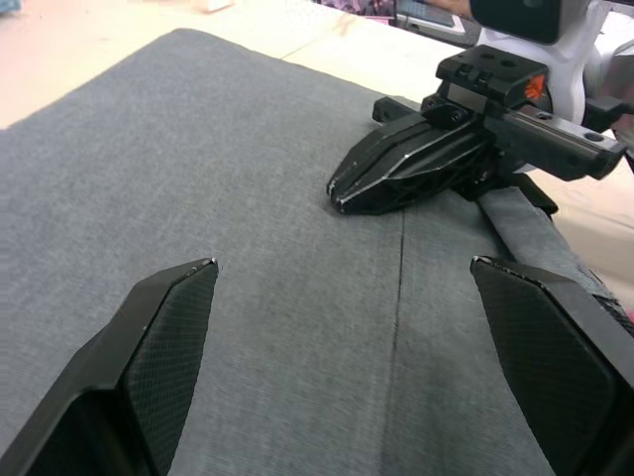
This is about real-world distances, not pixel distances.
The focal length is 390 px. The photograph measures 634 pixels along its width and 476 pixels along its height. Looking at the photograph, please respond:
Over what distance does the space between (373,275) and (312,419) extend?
0.059 meters

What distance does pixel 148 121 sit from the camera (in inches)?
7.52

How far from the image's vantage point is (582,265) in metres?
0.163

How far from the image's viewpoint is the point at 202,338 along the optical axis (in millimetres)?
89

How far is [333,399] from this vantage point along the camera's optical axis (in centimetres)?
11.0

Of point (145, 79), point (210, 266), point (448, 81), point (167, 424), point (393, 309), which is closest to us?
point (167, 424)

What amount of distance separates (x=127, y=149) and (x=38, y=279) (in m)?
0.073

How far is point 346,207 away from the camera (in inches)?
6.45

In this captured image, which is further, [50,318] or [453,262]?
[453,262]

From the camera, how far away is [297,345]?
12.1cm

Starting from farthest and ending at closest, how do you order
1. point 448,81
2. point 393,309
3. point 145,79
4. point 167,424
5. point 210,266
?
point 145,79, point 448,81, point 393,309, point 210,266, point 167,424

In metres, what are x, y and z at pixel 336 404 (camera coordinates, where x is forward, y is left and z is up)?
(0.109, -0.005, -0.046)

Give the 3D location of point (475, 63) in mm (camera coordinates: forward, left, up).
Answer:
(163, -66, 73)

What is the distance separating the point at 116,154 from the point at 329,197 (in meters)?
0.095

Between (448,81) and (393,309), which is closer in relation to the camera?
(393,309)

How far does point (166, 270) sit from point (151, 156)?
0.105m

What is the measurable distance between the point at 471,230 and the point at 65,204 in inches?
6.69

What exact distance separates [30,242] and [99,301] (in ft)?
0.120

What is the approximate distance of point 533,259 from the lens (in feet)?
0.532

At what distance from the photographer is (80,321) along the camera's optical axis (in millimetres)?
115

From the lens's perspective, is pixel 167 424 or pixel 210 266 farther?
pixel 210 266

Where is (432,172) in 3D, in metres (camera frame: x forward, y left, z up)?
(0.158, -0.046, 0.027)

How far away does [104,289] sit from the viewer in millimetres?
123
